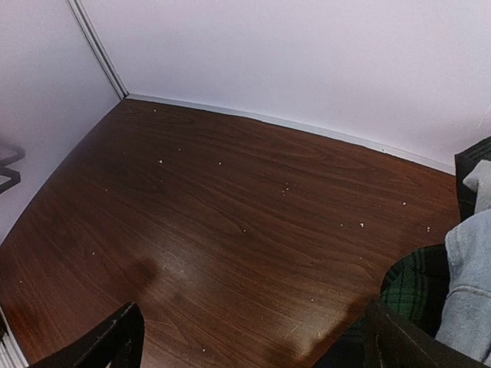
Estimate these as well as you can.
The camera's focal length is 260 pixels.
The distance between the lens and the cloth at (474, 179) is 151 mm.
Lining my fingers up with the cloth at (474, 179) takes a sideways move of 175 mm to the right.
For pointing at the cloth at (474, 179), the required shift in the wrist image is up.
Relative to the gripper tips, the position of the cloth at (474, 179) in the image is higher.
